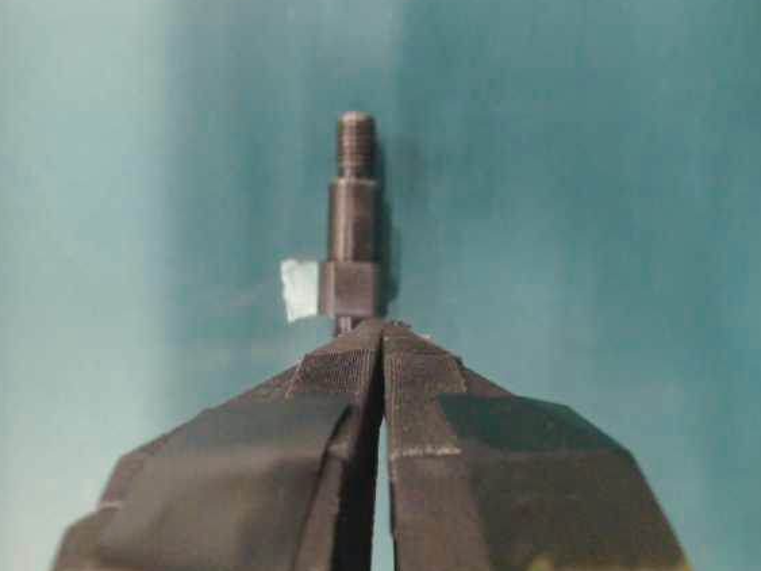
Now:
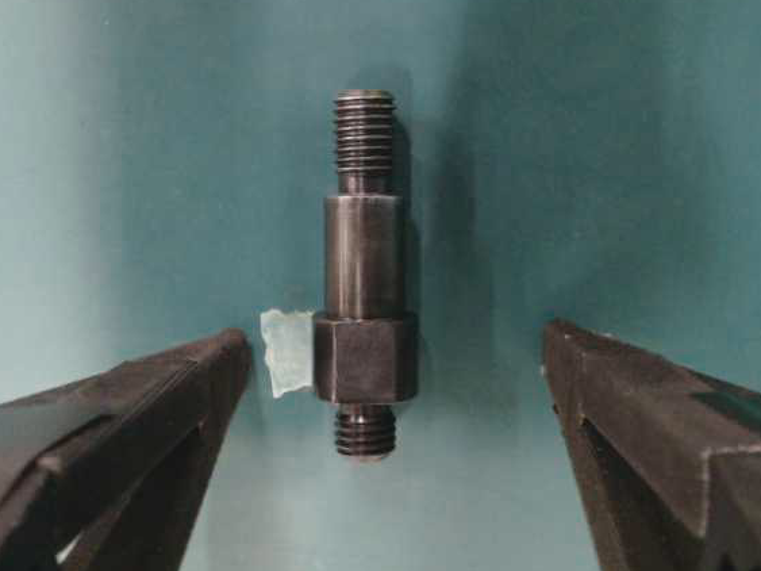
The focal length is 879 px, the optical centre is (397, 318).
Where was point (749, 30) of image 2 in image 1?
[609, 81]
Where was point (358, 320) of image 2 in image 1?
[349, 261]
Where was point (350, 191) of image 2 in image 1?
[346, 178]
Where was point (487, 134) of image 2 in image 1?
[436, 144]
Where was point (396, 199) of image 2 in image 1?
[375, 183]
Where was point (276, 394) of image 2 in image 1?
[290, 319]
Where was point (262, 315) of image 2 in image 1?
[283, 264]
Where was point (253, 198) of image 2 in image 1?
[280, 182]
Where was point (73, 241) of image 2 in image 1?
[158, 208]
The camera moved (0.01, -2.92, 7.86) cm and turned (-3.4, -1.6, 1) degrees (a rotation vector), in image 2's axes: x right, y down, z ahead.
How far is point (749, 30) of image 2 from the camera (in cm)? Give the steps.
In image 1: (609, 81)
Lens distortion: small
Without the rotation = (609, 81) rotated by (3.4, 1.6, -1) degrees = (635, 18)
Disparity in x = 635 − 749 = -114 px
Pixels from centre = 635 − 397 = 238 px
Depth = (focal length × move right − pixels from centre × move ahead) ÷ disparity = (879 × 0.01 − 238 × 7.86) ÷ (-114) = (8.79 − 1870.68) ÷ (-114) = -1861.89 ÷ (-114) = 16.3 cm
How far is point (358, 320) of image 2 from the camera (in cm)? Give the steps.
In image 1: (349, 261)
Lens distortion: small
Without the rotation = (349, 261) rotated by (3.4, 1.6, -1) degrees = (372, 209)
Disparity in y = 209 − 320 = -111 px
Pixels from centre = 209 − 318 = -109 px
Depth = (focal length × move down − pixels from centre × move ahead) ÷ disparity = (879 × (-2.92) − (-109) × 7.86) ÷ (-111) = (-2566.68 − (-856.74)) ÷ (-111) = -1709.94 ÷ (-111) = 15.4 cm
